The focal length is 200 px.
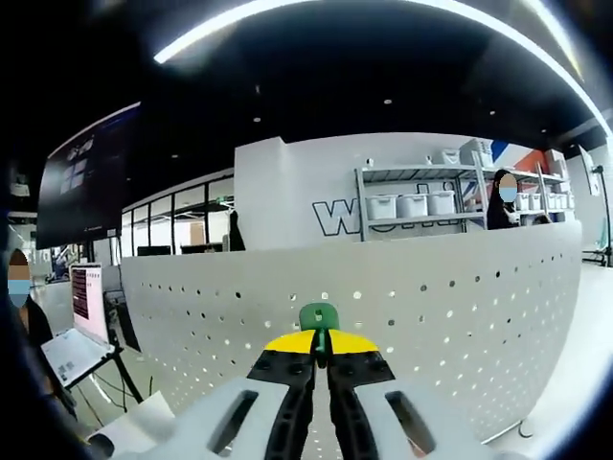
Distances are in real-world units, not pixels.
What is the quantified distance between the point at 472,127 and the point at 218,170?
445.5 centimetres

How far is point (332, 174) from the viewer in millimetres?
2608

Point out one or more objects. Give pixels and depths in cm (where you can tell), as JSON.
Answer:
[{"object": "green hook", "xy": [319, 316], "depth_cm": 12.2}, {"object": "laptop", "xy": [77, 331]}, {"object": "person", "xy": [503, 195]}]

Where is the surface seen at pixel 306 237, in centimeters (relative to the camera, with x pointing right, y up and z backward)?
(-15.5, -2.1, -266.2)

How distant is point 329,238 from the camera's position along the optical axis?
8.615ft

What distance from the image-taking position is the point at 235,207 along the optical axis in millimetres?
2639

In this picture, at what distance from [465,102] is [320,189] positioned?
94.41 inches

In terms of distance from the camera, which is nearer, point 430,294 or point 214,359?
point 430,294

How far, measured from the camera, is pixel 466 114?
1874 mm

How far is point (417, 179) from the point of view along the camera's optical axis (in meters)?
2.386

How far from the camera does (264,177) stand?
259.4 cm

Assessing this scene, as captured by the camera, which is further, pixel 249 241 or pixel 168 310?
pixel 249 241

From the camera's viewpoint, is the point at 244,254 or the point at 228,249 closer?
the point at 244,254

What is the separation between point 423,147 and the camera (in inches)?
94.17

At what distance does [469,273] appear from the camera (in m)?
0.129

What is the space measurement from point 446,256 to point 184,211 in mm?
4693

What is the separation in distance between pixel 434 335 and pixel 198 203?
4370 millimetres

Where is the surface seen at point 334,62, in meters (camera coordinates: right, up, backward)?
(0.154, 1.676, -1.429)
